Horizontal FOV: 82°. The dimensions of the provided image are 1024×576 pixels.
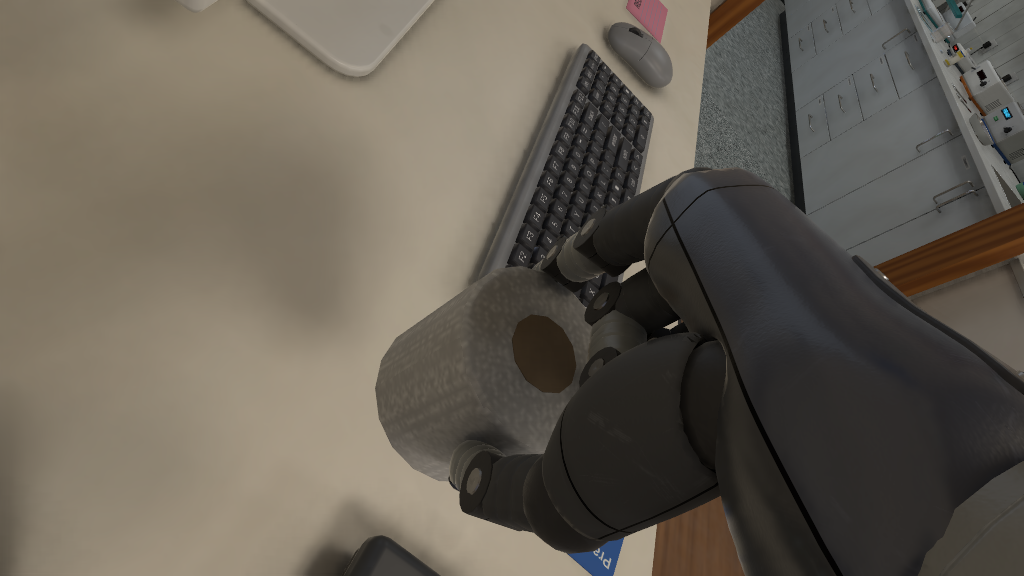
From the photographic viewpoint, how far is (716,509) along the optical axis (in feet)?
6.215

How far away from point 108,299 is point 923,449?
0.349 m

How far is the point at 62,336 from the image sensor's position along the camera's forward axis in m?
0.285

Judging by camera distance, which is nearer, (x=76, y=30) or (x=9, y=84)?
(x=9, y=84)

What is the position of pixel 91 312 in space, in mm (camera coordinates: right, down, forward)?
(-212, 12, 297)

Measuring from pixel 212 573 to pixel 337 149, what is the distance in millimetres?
286

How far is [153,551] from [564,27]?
2.257 feet

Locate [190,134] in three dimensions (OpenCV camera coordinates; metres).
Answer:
(-0.202, -0.097, 0.370)

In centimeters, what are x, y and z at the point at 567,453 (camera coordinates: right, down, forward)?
(1.1, 3.1, 11.1)

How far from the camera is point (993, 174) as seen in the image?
2495 mm

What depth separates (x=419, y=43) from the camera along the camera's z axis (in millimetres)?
549

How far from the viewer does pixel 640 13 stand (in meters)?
0.907

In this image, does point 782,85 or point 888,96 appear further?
point 782,85

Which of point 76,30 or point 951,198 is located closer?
point 76,30

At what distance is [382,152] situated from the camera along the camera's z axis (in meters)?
0.463

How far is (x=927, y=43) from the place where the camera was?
3.215m

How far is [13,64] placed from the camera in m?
0.324

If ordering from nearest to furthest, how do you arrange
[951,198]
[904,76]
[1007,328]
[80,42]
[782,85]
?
[80,42] → [1007,328] → [951,198] → [904,76] → [782,85]

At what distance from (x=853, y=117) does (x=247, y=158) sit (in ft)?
12.538

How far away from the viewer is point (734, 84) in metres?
3.737

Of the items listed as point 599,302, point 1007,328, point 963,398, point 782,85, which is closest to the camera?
point 963,398

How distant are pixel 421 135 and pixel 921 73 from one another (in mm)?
3662

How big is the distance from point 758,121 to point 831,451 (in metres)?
4.096
